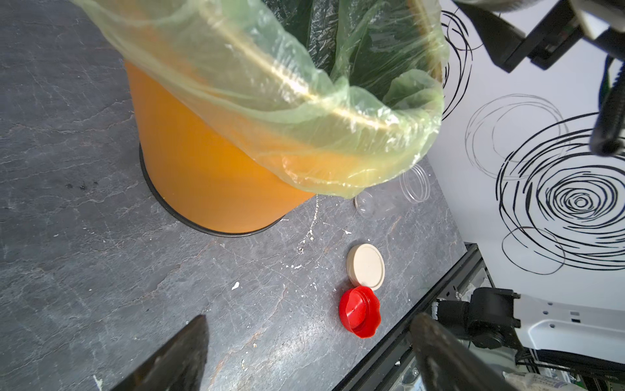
How far into the scene is pixel (203, 86), counting from the camera in m? -> 0.085 m
How far into the scene is pixel (258, 327), counting from the camera in m? -> 0.297 m
How far into the scene is pixel (160, 177), counting from the camera in m? -> 0.225 m
How far into the scene is pixel (333, 311), counting from the camera in m? -> 0.361 m
How far into the scene is pixel (245, 351), counting from the camera in m? -> 0.281 m
How far into the scene is pixel (231, 244), counting from the camera in m? -> 0.308 m
